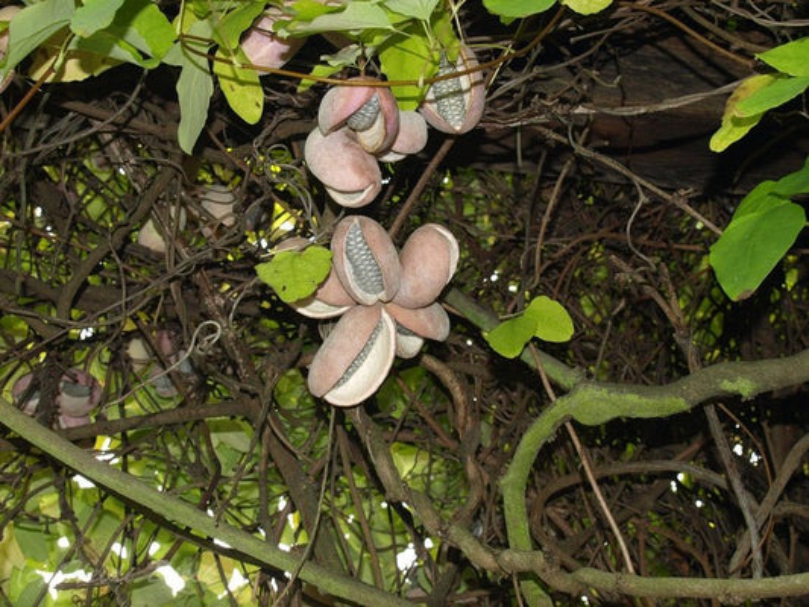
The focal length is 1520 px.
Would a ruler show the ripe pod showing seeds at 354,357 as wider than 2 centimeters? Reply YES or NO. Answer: YES.
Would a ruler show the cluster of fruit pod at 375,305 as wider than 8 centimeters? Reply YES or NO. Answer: YES.
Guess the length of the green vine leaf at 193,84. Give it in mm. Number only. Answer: 93
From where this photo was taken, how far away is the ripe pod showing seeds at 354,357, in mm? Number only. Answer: 1109
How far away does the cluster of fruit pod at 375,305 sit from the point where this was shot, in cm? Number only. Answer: 111.7
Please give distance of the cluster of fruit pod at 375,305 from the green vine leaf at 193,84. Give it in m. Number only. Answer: 0.207
